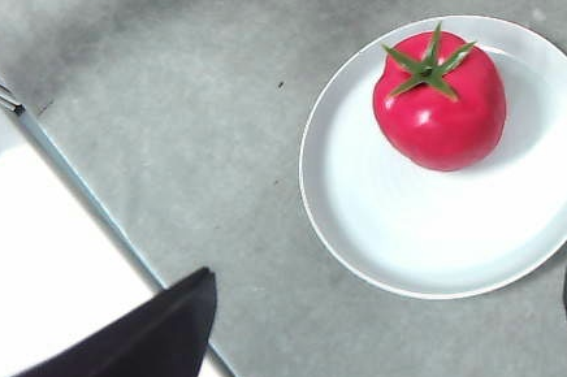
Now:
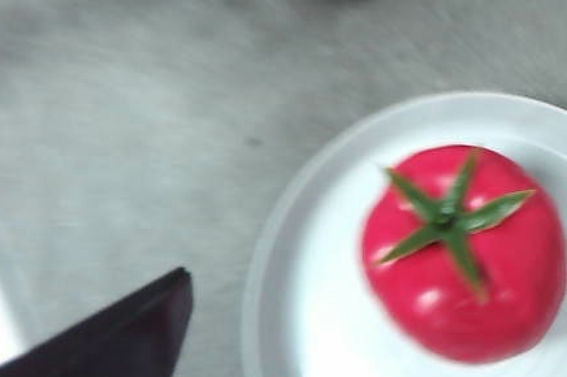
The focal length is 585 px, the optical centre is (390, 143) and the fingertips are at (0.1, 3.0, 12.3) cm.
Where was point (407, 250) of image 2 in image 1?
[405, 88]
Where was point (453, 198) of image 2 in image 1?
[429, 57]
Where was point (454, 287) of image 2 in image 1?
[437, 103]
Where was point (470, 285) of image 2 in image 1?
[446, 99]
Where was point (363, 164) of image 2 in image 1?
[364, 80]
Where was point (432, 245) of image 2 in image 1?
[420, 84]
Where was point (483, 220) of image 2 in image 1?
[449, 65]
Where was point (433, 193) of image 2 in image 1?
[416, 56]
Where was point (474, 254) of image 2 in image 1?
[446, 83]
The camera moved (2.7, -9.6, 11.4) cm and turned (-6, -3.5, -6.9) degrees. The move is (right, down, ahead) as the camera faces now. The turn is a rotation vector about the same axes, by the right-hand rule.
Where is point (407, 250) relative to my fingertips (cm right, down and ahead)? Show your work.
In image 1: (405, 88)
Lens distortion: small
Corrected for the turn = (405, 88) rotated by (6, 3.5, 6.9) degrees = (452, 30)
Parallax in y = 30 − 250 = -220 px
Pixels from centre = 30 − 143 = -113 px
Depth = (focal length × move down − pixels from centre × move ahead) ÷ parallax = (585 × (-9.6) − (-113) × 11.4) ÷ (-220) = (-5616 − (-1288.2)) ÷ (-220) = -4327.8 ÷ (-220) = 19.7 cm
Right of the camera = (x − centre x) × depth ÷ focal length = (407 − 390) × 19.7 ÷ 585 = 0.6 cm
Down from the camera = (y − centre y) × depth ÷ focal length = (250 − 143) × 19.7 ÷ 585 = 3.6 cm
Offset = (right, down, depth) − fingertips = (0.6, 3.6, 19.7) − (0.1, 3.0, 12.3) = (0.5, 0.6, 7.4) cm
Between the fingers? no
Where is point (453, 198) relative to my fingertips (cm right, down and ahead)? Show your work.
In image 1: (429, 57)
Lens distortion: small
Corrected for the turn = (429, 57) rotated by (6, 3.5, 6.9) degrees = (480, 0)
Parallax in y = 0 − 198 = -198 px
Pixels from centre = 0 − 143 = -143 px
Depth = (focal length × move down − pixels from centre × move ahead) ÷ parallax = (585 × (-9.6) − (-143) × 11.4) ÷ (-198) = (-5616 − (-1630.2)) ÷ (-198) = -3985.8 ÷ (-198) = 20.1 cm
Right of the camera = (x − centre x) × depth ÷ focal length = (453 − 390) × 20.1 ÷ 585 = 2.2 cm
Down from the camera = (y − centre y) × depth ÷ focal length = (198 − 143) × 20.1 ÷ 585 = 1.9 cm
Offset = (right, down, depth) − fingertips = (2.2, 1.9, 20.1) − (0.1, 3.0, 12.3) = (2.1, -1.1, 7.8) cm
Between the fingers? no
